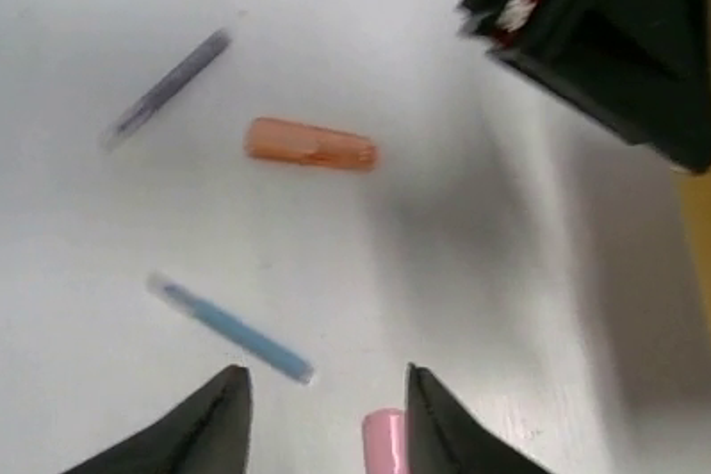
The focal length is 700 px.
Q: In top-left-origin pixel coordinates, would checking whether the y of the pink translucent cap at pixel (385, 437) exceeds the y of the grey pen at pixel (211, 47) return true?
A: yes
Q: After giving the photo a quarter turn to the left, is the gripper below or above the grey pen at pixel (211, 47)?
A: above
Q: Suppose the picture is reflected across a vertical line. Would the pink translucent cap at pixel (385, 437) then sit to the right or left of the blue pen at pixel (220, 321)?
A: left
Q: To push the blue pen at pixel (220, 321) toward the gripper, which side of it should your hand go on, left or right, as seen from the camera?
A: left
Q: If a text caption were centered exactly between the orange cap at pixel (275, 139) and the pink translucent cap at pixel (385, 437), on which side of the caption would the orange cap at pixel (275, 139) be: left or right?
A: left
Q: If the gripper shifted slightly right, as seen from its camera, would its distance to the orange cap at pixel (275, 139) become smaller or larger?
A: larger
